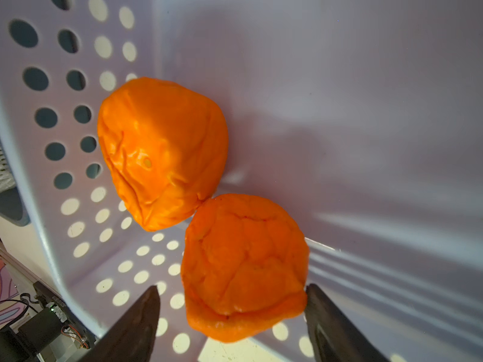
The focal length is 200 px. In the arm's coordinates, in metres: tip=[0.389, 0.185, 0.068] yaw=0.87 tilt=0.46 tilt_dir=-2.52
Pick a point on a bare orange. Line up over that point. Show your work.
Bare orange: pixel (242, 266)
Spot straight below the gripper: (235, 296)
Gap right in the image: about 0.004 m
Gap up in the image: about 0.017 m
Image right, in the arm's axes = (cos(yaw), sin(yaw)) = (cos(0.87), sin(0.87)) = (0.645, 0.764)
Image up, in the arm's axes = (-sin(yaw), cos(yaw)) = (-0.764, 0.645)
Move = gap right * image right + gap up * image up = 0.004 * (0.645, 0.764) + 0.017 * (-0.764, 0.645) = (-0.010, 0.014) m
Goal = tip + move = (0.389, 0.185) + (-0.010, 0.014) = (0.379, 0.199) m
Length of the move = sqrt((-0.010)^2 + 0.014^2) = 0.017 m
Already lined up (within 0.02 m)? 0.017 < 0.02, so yes
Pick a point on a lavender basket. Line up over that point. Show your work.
Lavender basket: pixel (393, 125)
Spot straight below the gripper: (235, 296)
Gap right in the image: about 0.054 m
Gap up in the image: about 0.071 m
Image right, in the arm's axes = (cos(yaw), sin(yaw)) = (cos(0.87), sin(0.87)) = (0.645, 0.764)
Image up, in the arm's axes = (-sin(yaw), cos(yaw)) = (-0.764, 0.645)
Move = gap right * image right + gap up * image up = 0.054 * (0.645, 0.764) + 0.071 * (-0.764, 0.645) = (-0.019, 0.087) m
Goal = tip + move = (0.389, 0.185) + (-0.019, 0.087) = (0.370, 0.272) m
Length of the move = sqrt((-0.019)^2 + 0.087^2) = 0.089 m
Already lined up (within 0.02 m)? 0.089 >= 0.02, so no
